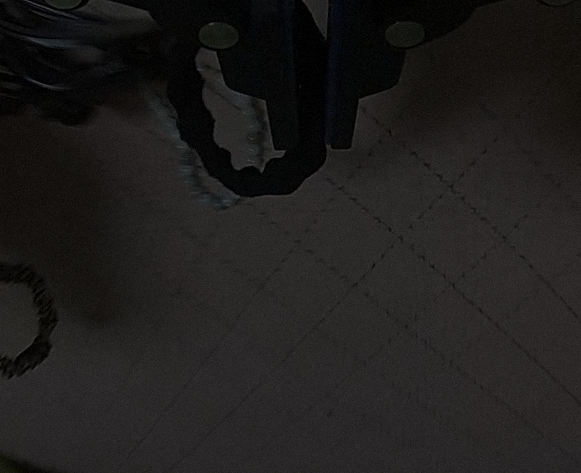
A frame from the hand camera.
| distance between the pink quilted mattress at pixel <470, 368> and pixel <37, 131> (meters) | 0.25 |
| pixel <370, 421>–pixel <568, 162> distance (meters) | 0.19 |
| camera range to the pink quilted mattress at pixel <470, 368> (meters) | 0.25 |
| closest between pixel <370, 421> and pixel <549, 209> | pixel <549, 209> |
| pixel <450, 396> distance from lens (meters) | 0.27 |
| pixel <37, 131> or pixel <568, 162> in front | pixel <568, 162> |
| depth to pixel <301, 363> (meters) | 0.27 |
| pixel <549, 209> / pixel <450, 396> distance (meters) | 0.13 |
